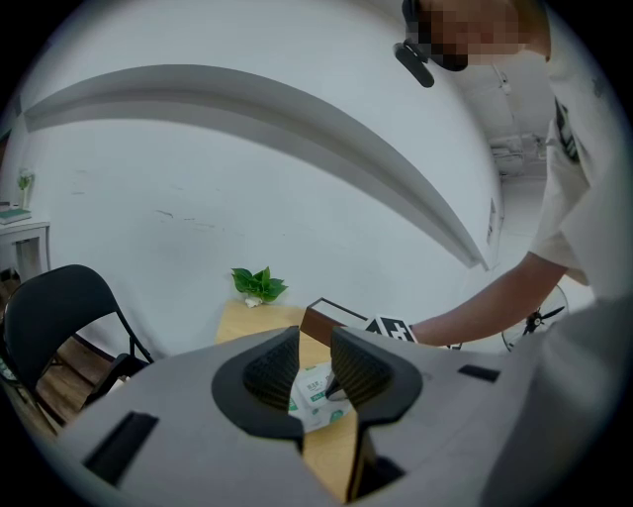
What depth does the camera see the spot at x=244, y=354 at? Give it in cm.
approximately 6.7 centimetres
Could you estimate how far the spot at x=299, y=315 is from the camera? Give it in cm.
approximately 58.9 centimetres
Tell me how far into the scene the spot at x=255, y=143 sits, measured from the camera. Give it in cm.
approximately 47.2 centimetres
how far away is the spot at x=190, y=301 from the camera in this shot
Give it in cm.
approximately 49.2 centimetres
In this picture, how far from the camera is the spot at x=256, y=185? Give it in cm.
approximately 50.9 centimetres
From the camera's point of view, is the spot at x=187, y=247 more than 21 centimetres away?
yes
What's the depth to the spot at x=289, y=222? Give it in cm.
approximately 57.7 centimetres
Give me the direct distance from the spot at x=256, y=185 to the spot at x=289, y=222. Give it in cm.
approximately 18.8 centimetres
